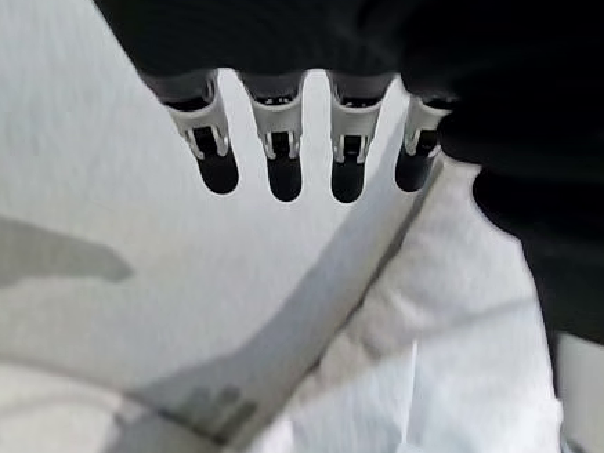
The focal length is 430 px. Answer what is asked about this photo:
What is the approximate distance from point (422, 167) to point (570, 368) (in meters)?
0.111

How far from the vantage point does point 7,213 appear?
24.6 centimetres

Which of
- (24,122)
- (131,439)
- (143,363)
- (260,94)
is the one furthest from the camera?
(143,363)

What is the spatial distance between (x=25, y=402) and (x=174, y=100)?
9.60 inches

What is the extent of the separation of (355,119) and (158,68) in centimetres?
6.8

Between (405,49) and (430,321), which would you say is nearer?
(405,49)

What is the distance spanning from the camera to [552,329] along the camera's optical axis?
0.070 metres

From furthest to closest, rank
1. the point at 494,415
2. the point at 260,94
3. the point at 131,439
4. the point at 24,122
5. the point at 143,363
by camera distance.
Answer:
1. the point at 143,363
2. the point at 131,439
3. the point at 24,122
4. the point at 494,415
5. the point at 260,94

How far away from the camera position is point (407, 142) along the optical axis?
0.163 metres

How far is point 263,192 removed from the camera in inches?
12.04

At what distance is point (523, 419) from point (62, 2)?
0.271m

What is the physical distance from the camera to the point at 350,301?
13.88 inches

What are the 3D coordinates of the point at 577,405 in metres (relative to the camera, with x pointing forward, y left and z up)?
(0.072, -0.051, -0.033)

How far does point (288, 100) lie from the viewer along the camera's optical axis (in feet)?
0.471

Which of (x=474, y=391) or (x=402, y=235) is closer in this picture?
(x=474, y=391)

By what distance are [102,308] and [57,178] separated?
103 mm

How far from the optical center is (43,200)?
253 mm

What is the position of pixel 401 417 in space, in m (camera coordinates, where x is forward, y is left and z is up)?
(0.191, -0.047, -0.090)

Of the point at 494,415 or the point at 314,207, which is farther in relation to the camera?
the point at 314,207

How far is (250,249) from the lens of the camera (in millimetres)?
321

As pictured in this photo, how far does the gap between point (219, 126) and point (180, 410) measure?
270 millimetres

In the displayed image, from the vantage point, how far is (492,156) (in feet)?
0.198

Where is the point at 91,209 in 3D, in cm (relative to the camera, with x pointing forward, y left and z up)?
(27.1, 12.1, 0.8)
